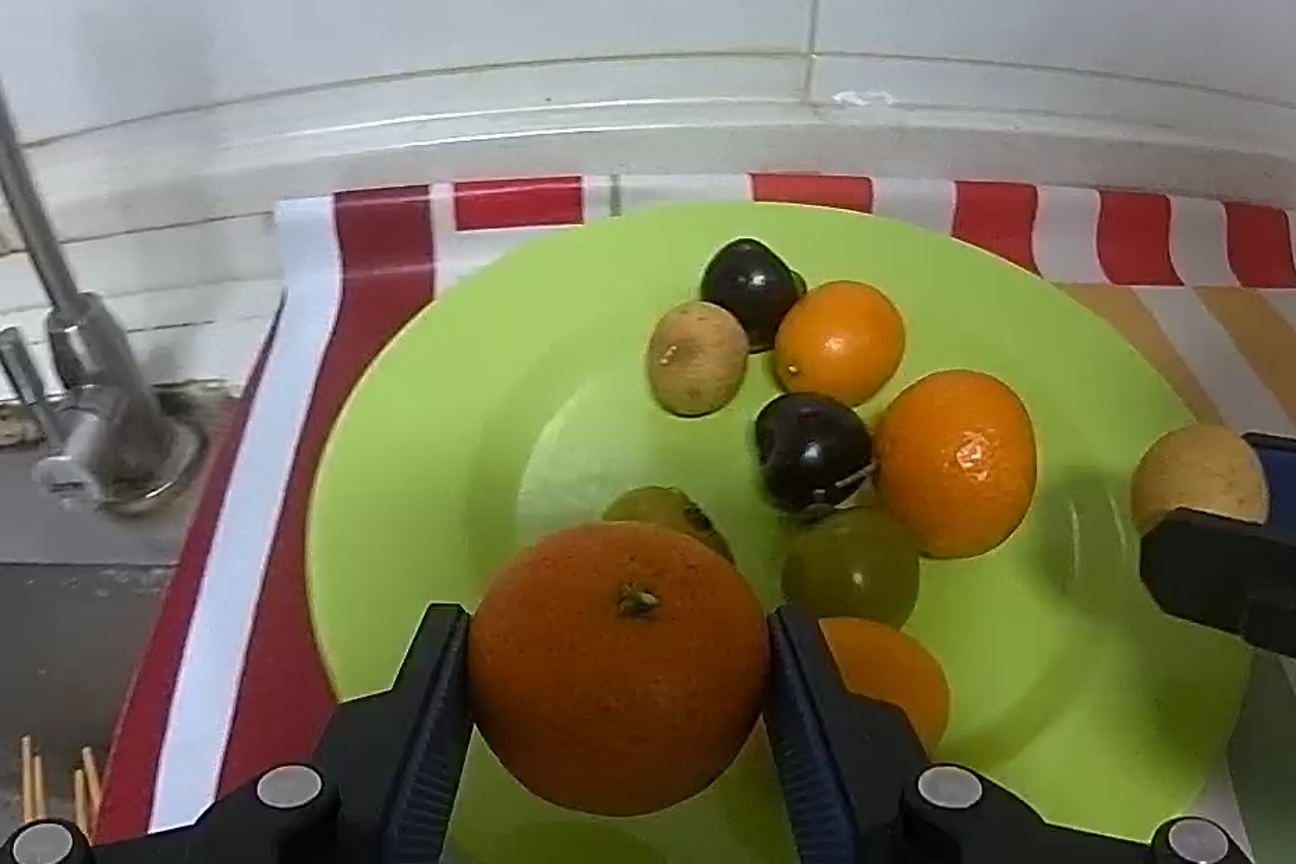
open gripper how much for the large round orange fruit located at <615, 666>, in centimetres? approx. 3.6 centimetres
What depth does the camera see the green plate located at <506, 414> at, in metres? approx. 0.213 metres
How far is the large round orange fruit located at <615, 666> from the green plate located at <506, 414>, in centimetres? approx. 12.6 centimetres
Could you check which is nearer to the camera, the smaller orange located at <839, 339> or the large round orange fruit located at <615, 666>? the large round orange fruit
